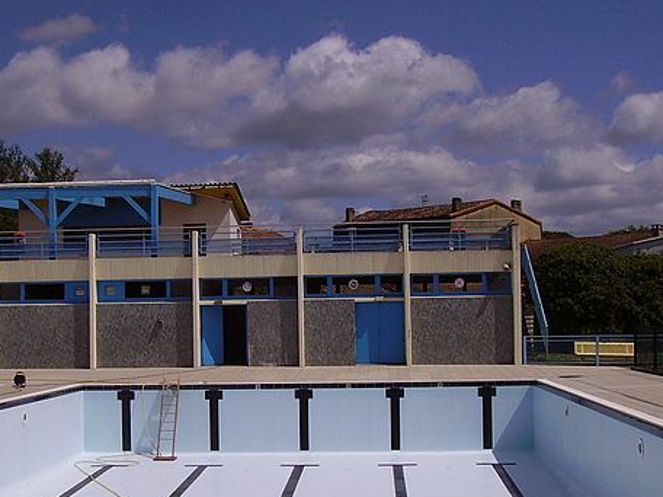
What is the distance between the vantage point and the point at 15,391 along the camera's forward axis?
631 inches

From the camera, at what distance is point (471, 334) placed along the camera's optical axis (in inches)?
983

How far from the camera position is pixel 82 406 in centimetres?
1737

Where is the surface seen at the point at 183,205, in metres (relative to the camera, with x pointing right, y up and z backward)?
(-5.06, 1.46, -31.47)

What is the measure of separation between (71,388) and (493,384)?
793cm

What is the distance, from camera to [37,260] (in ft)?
84.4

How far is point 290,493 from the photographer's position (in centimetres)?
1358

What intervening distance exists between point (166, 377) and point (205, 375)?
0.95 meters

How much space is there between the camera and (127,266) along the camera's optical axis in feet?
83.6

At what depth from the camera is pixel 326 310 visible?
2505cm

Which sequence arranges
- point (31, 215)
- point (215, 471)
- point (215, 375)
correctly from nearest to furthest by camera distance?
point (215, 471) → point (215, 375) → point (31, 215)

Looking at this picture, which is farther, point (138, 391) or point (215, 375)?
point (215, 375)

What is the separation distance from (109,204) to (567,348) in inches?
598

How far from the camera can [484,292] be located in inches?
991

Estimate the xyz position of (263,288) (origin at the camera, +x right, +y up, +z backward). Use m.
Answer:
(-1.88, -1.11, -25.48)

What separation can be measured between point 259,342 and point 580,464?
1284cm

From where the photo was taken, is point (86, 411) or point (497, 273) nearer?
point (86, 411)

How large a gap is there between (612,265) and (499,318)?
1249 centimetres

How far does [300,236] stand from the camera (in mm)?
25106

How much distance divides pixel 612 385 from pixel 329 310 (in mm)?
9736

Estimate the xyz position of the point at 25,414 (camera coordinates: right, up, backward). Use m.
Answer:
(-4.98, -2.71, -14.71)

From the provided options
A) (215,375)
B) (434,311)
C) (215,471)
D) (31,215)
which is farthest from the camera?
(31,215)

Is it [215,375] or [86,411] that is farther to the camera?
[215,375]
